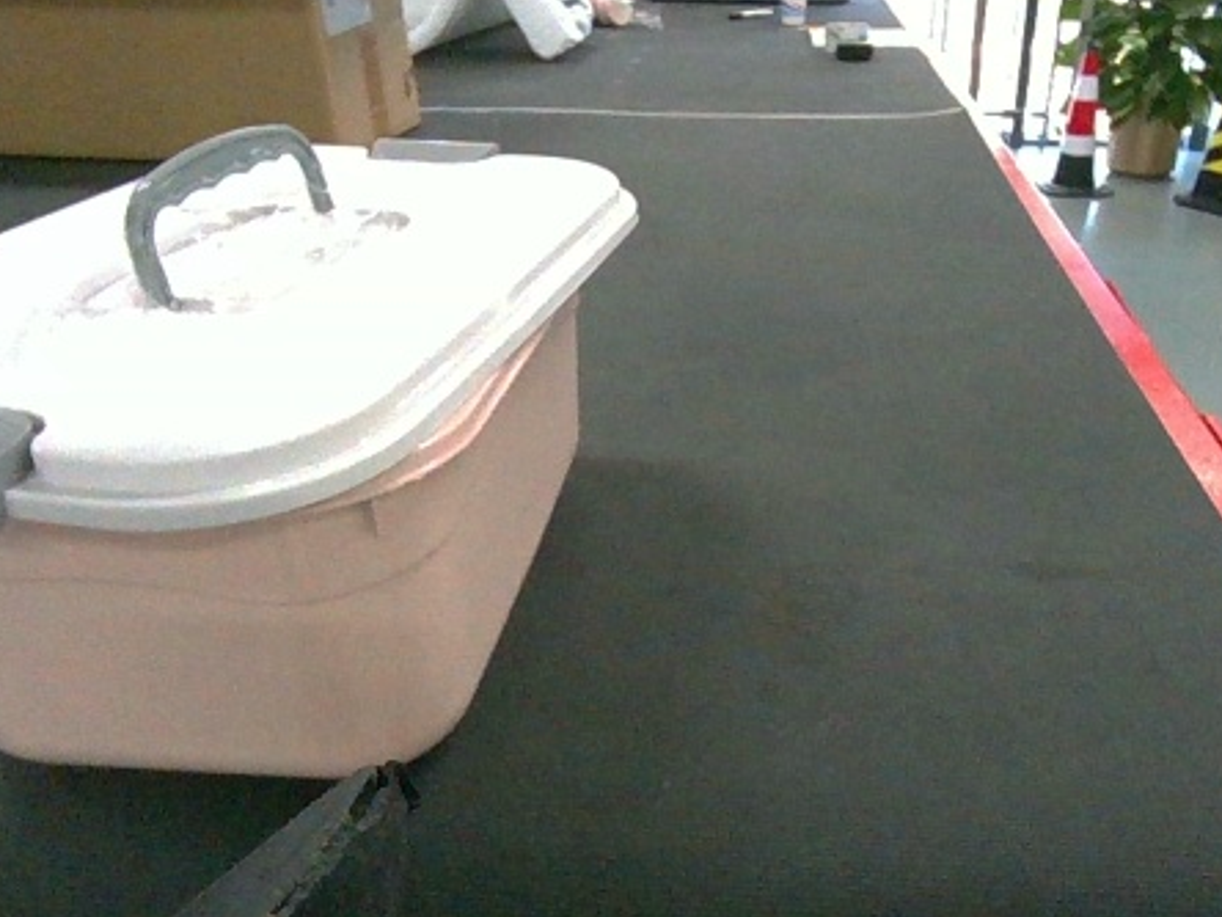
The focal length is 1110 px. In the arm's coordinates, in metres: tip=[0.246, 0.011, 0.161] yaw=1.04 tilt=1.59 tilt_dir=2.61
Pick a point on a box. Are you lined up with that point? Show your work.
Box: at (210, 609)
Where the gripper would land if lowered vertically: below the picture
Offset right in the picture ~ -0.180 m
Offset up in the picture ~ 0.216 m
Picture right, in the arm's axes = (cos(yaw), sin(yaw)) = (cos(1.04), sin(1.04)) = (0.506, 0.862)
Picture up, in the arm's axes = (-sin(yaw), cos(yaw)) = (-0.862, 0.506)
Move = offset right * picture right + offset up * picture up = -0.180 * (0.506, 0.862) + 0.216 * (-0.862, 0.506) = (-0.277, -0.046) m
New position = tip + move = (0.246, 0.011) + (-0.277, -0.046) = (-0.031, -0.035) m
Distance to move = sqrt((-0.277)**2 + (-0.046)**2) = 0.281 m
Lined up (within 0.02 m)? 0.281 >= 0.02, so no
